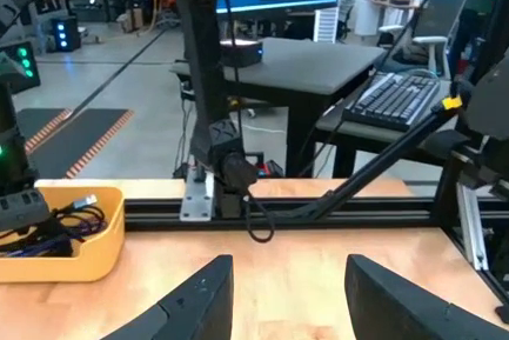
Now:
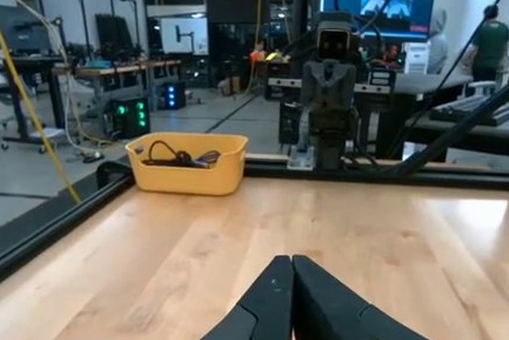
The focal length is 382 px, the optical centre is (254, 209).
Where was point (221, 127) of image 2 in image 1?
[124, 75]
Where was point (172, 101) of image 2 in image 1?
[63, 42]
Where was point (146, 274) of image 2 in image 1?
out of view
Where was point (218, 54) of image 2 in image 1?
out of view
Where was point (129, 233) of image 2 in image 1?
out of view
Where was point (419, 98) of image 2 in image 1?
[329, 95]
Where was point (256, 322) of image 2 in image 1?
on the gripper
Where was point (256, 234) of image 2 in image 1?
out of view
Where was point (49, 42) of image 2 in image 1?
out of view
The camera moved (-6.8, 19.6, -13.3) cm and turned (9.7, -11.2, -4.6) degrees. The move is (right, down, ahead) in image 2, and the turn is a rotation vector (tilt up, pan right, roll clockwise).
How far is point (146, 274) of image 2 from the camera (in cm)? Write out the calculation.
In image 1: out of view, so can't triangulate
Depth ~ 43.4 cm
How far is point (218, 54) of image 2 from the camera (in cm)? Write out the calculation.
In image 1: out of view, so can't triangulate
Depth ~ 560.6 cm
